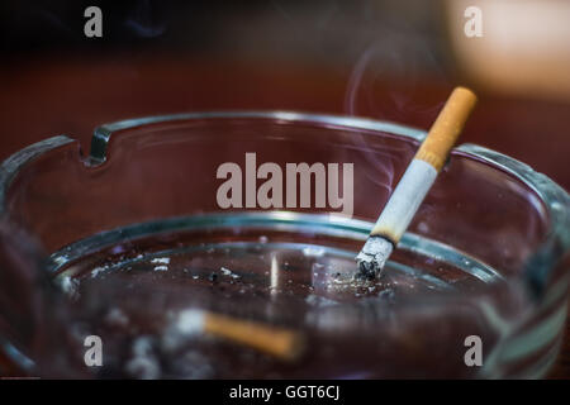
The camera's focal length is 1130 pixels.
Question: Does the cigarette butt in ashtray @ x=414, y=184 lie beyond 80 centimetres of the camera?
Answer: no

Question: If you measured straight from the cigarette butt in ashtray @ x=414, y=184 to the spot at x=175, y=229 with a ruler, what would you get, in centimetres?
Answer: 8 centimetres

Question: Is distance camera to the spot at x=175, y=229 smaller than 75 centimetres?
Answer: yes

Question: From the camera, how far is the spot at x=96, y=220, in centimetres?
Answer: 37 centimetres

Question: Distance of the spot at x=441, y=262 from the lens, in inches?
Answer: 14 inches

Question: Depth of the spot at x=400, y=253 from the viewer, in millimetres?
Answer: 368 millimetres

